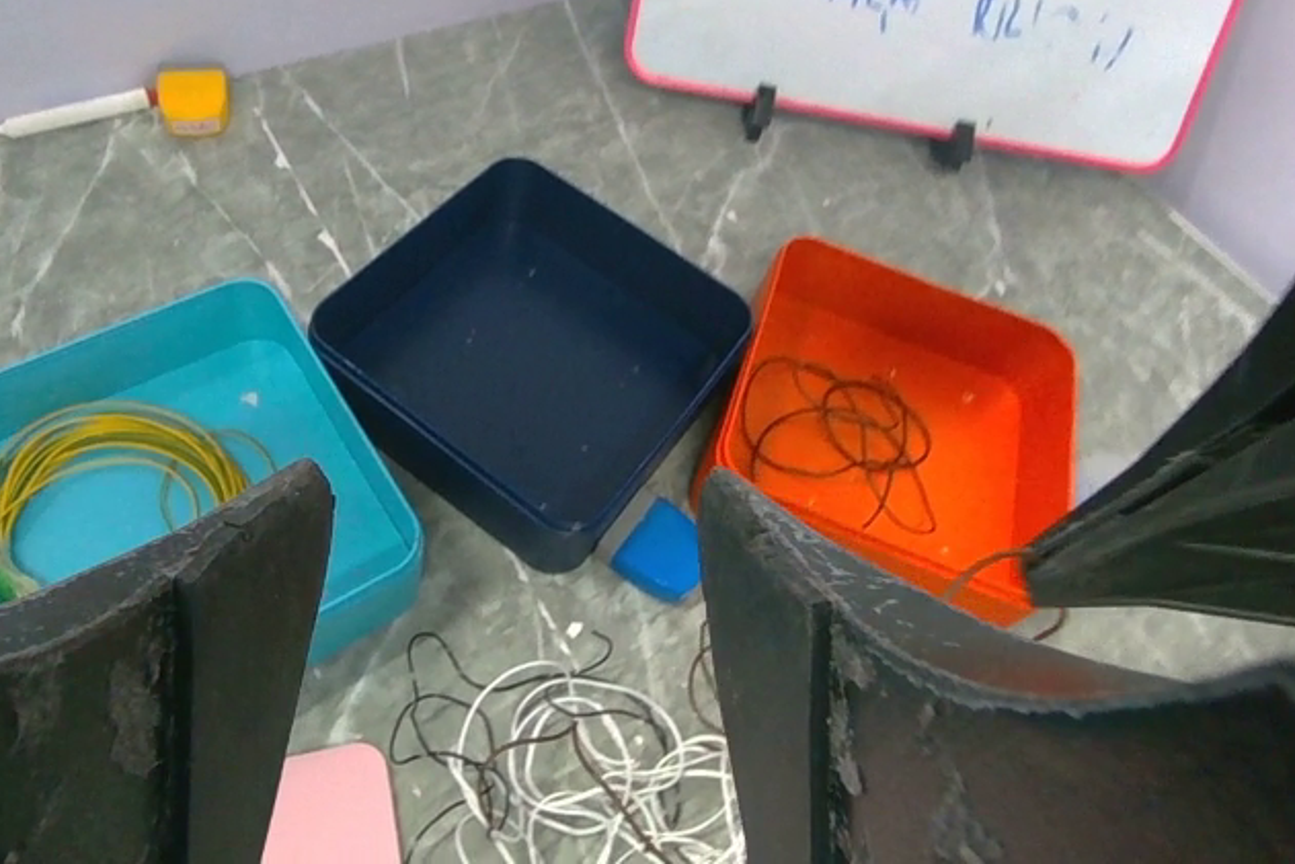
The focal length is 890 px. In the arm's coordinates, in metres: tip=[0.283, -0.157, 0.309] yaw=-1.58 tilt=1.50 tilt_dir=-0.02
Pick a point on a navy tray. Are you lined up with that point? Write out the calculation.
Navy tray: at (528, 341)
Where the gripper would land if lowered straight down: (439, 795)
Error right in the image: about 0.032 m
Error up in the image: about 0.250 m
Image right, in the arm's axes = (cos(yaw), sin(yaw)) = (cos(-1.58), sin(-1.58)) = (-0.009, -1.000)
Image up, in the arm's axes = (-sin(yaw), cos(yaw)) = (1.000, -0.009)
Move = error right * image right + error up * image up = 0.032 * (-0.009, -1.000) + 0.250 * (1.000, -0.009) = (0.250, -0.034) m
New position = tip + move = (0.283, -0.157) + (0.250, -0.034) = (0.533, -0.191) m
Length of the move = sqrt(0.250^2 + (-0.034)^2) = 0.252 m
Lined up (within 0.02 m)? 0.252 >= 0.02, so no
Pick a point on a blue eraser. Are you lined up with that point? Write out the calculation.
Blue eraser: at (655, 561)
Where the gripper would land if lowered straight down: (439, 795)
Error right in the image: about 0.098 m
Error up in the image: about 0.109 m
Image right, in the arm's axes = (cos(yaw), sin(yaw)) = (cos(-1.58), sin(-1.58)) = (-0.009, -1.000)
Image up, in the arm's axes = (-sin(yaw), cos(yaw)) = (1.000, -0.009)
Move = error right * image right + error up * image up = 0.098 * (-0.009, -1.000) + 0.109 * (1.000, -0.009) = (0.108, -0.099) m
New position = tip + move = (0.283, -0.157) + (0.108, -0.099) = (0.391, -0.256) m
Length of the move = sqrt(0.108^2 + (-0.099)^2) = 0.147 m
Lined up (within 0.02 m)? 0.147 >= 0.02, so no
